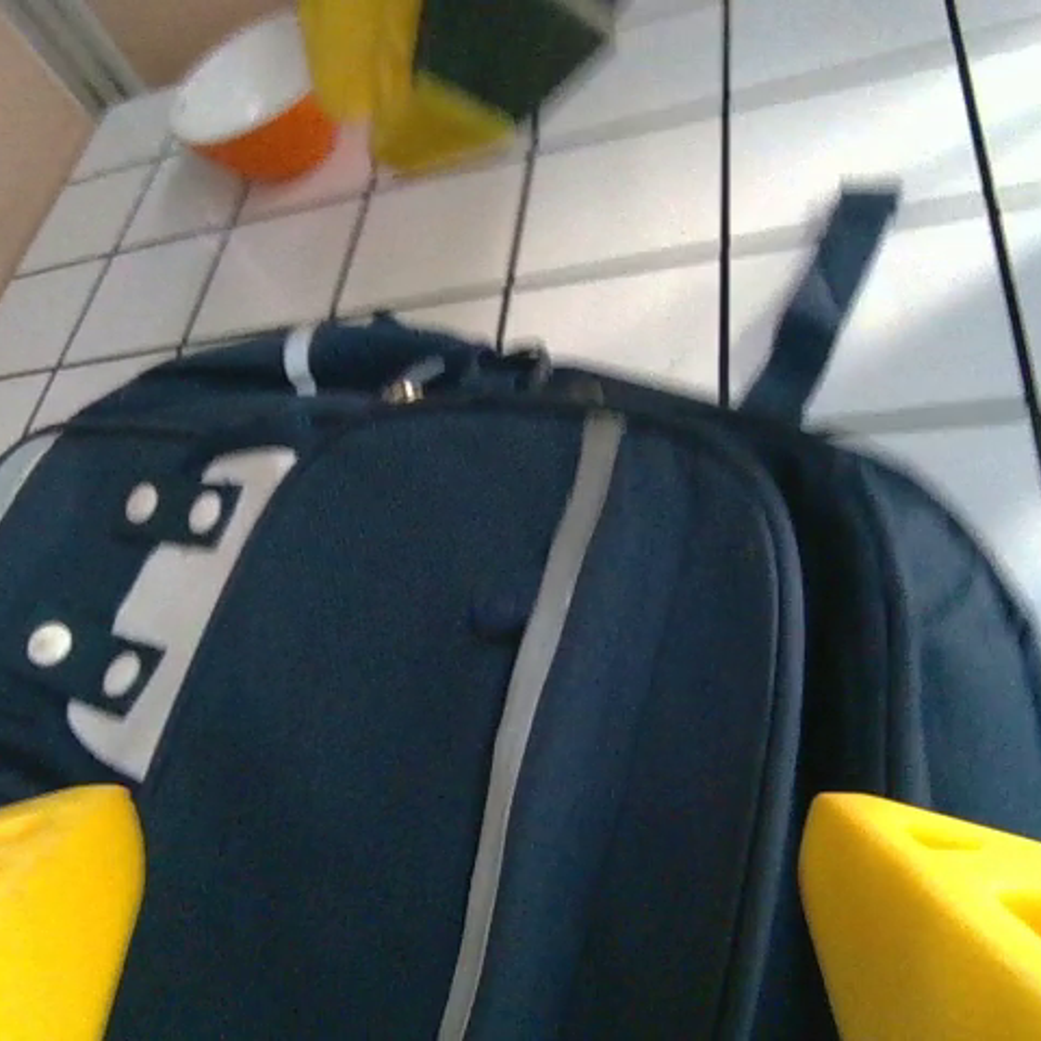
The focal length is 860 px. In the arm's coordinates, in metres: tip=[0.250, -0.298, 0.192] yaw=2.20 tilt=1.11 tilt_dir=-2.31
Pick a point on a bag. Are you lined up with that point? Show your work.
Bag: pixel (473, 660)
Spot straight below the gripper: (717, 1002)
Offset right in the picture ~ -0.033 m
Offset up in the picture ~ 0.066 m
Picture right, in the arm's axes = (cos(yaw), sin(yaw)) = (cos(2.20), sin(2.20)) = (-0.589, 0.808)
Picture up, in the arm's axes = (-sin(yaw), cos(yaw)) = (-0.808, -0.589)
Move = offset right * picture right + offset up * picture up = -0.033 * (-0.589, 0.808) + 0.066 * (-0.808, -0.589) = (-0.034, -0.066) m
Goal = tip + move = (0.250, -0.298) + (-0.034, -0.066) = (0.216, -0.364) m
Length of the move = sqrt((-0.034)**2 + (-0.066)**2) = 0.074 m
Lined up (within 0.02 m)? 0.074 >= 0.02, so no
